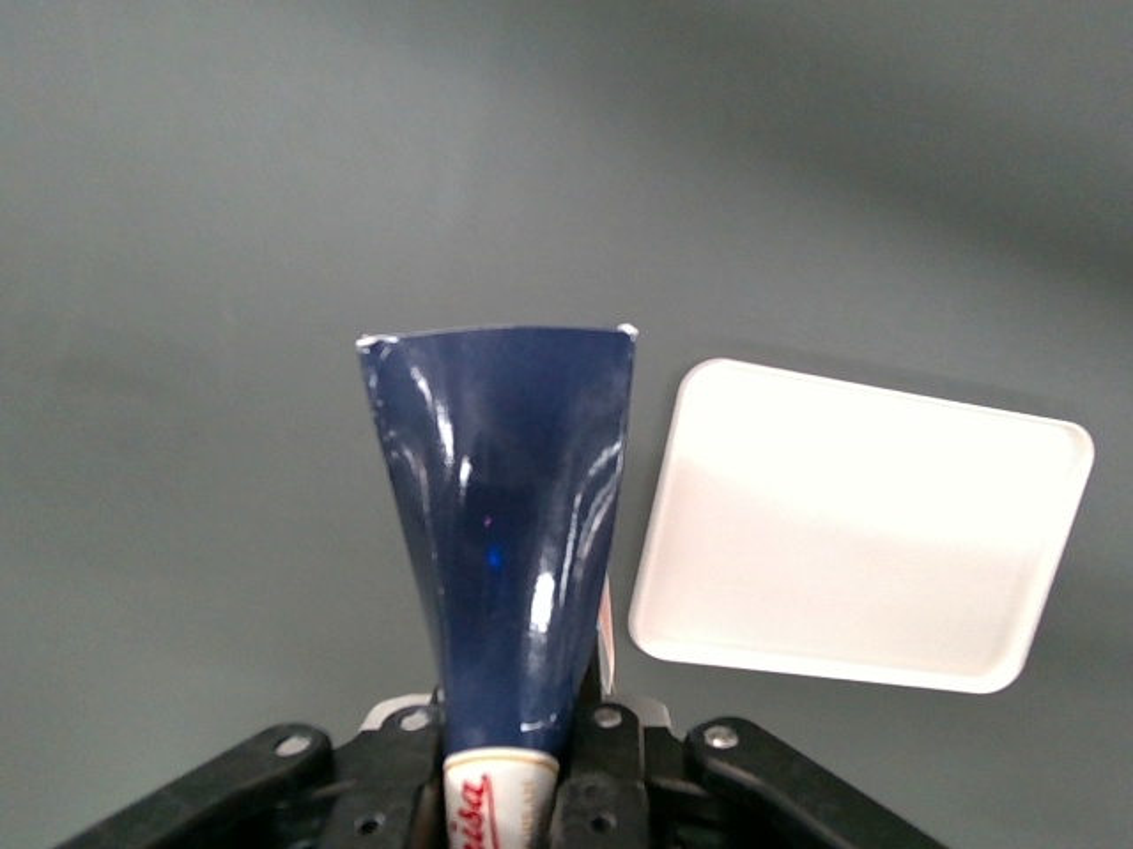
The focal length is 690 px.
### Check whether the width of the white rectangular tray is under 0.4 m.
Yes

